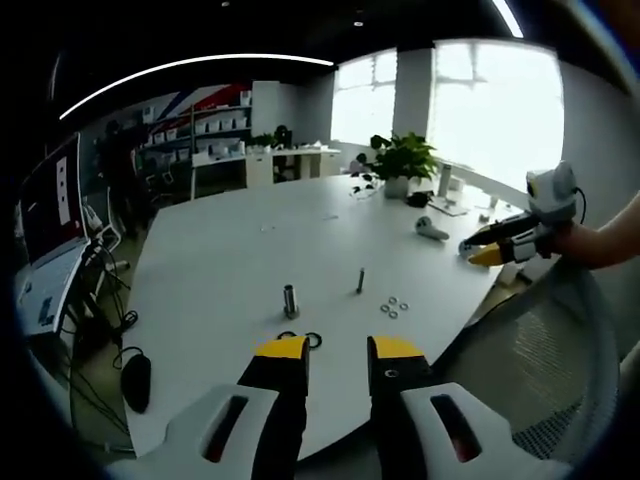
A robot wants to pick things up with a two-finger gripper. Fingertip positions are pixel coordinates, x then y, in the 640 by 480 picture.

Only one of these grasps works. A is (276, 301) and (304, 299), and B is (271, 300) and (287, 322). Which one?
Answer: A

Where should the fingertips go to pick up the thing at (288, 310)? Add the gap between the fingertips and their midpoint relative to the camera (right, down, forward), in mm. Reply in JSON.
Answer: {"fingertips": [[280, 312], [299, 290]], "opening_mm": 60, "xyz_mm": [-77, 99, 350]}

